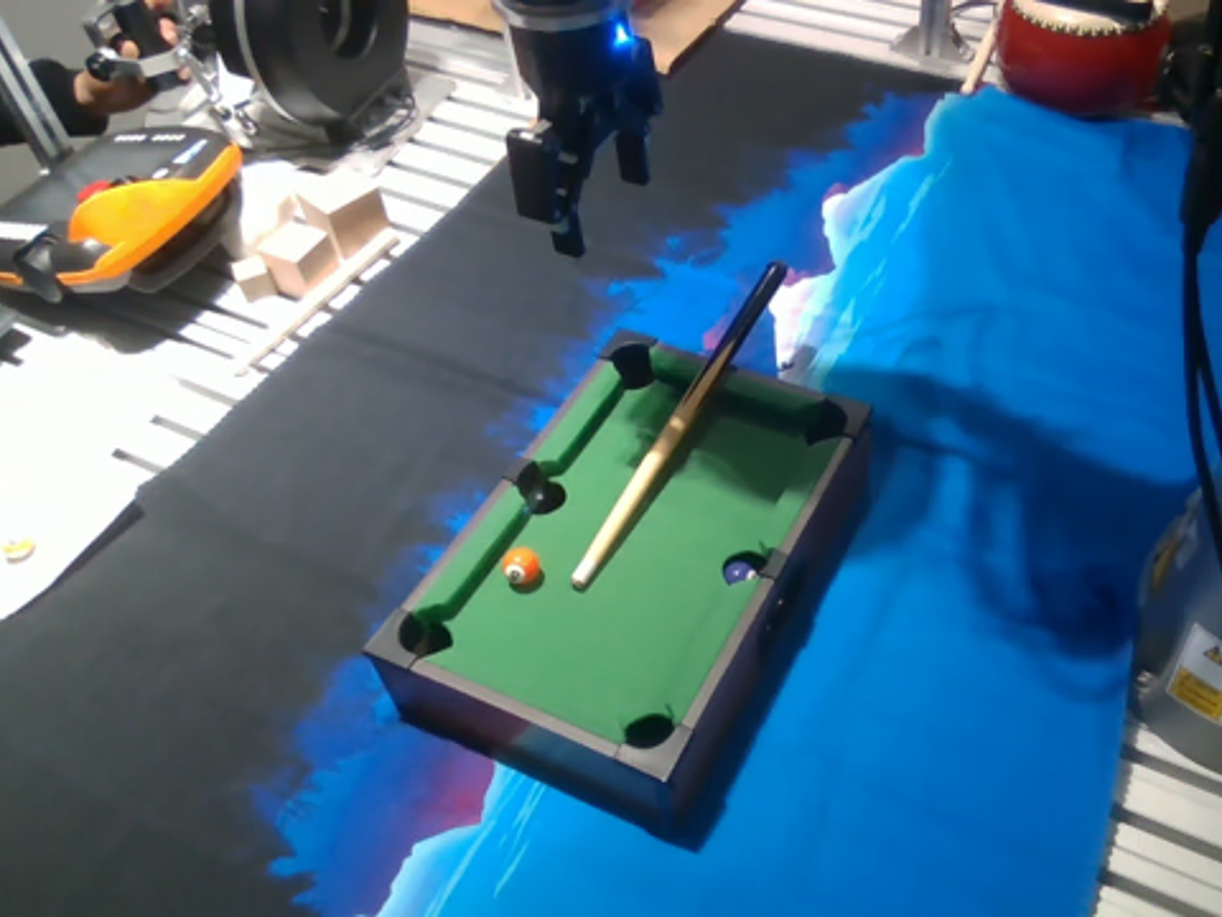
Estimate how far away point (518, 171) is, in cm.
73.2
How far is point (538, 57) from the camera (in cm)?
70.4
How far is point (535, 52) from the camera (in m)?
0.70
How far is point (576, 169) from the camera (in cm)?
75.3
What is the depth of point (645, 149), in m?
0.83
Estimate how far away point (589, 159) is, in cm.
75.7
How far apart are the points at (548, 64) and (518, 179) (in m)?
0.07
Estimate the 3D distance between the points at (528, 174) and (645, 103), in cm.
13.5
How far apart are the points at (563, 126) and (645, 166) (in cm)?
11.6
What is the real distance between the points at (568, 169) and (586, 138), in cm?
2.3
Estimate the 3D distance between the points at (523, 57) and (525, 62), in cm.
0.3
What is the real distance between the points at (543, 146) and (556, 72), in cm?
4.4
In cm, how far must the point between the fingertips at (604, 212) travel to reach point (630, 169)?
4.4
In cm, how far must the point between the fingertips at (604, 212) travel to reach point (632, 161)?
4.5
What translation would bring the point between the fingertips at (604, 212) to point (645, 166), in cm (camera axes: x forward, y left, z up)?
1.1, -2.8, 3.5
